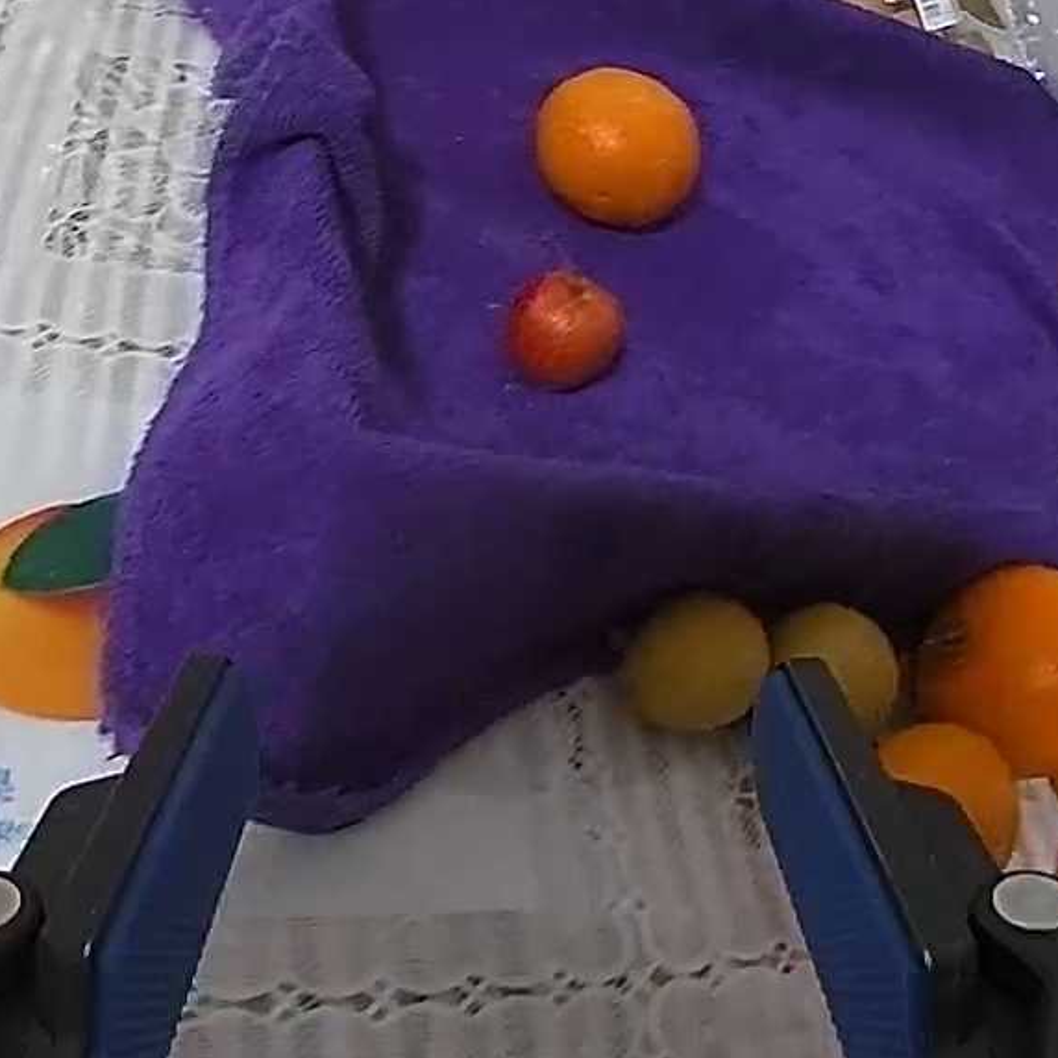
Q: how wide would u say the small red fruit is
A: 2.3 cm
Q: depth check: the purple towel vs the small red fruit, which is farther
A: The purple towel
